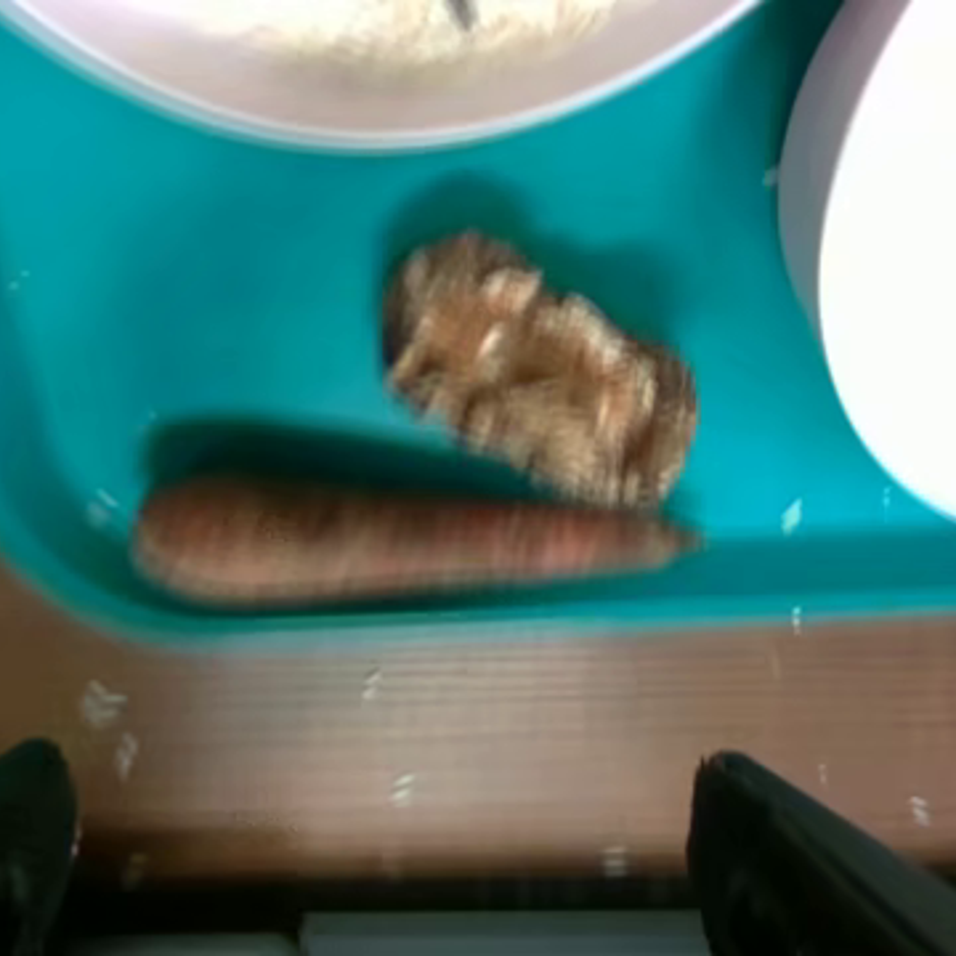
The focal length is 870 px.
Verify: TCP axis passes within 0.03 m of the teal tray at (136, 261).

no

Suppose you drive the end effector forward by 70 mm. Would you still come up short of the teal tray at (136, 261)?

yes

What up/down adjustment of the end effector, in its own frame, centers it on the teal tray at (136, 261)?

up: 0.034 m

